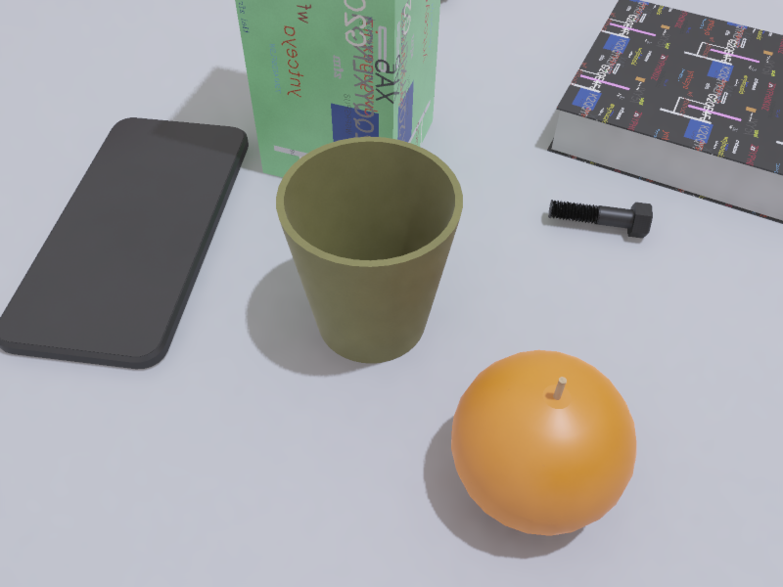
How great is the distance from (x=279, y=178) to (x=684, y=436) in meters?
0.24

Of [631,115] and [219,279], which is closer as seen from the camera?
[219,279]

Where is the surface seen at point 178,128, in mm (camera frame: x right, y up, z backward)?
(-119, 92, -413)

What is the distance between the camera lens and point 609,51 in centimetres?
42.8

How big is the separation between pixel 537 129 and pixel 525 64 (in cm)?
6.5

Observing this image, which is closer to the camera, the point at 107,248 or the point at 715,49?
the point at 107,248

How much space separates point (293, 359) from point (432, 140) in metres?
0.16

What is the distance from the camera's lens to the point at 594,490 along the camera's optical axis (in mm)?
240

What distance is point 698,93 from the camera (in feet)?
1.32

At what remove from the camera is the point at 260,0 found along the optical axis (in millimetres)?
320

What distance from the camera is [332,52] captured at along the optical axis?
32.8 cm

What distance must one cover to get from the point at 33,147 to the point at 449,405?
27.8 cm

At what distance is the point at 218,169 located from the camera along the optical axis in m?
0.39

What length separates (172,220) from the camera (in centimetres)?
36.7

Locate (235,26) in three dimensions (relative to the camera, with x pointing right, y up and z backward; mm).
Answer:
(-104, 178, -493)

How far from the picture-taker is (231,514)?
28.1 centimetres

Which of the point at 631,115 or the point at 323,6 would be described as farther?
the point at 631,115
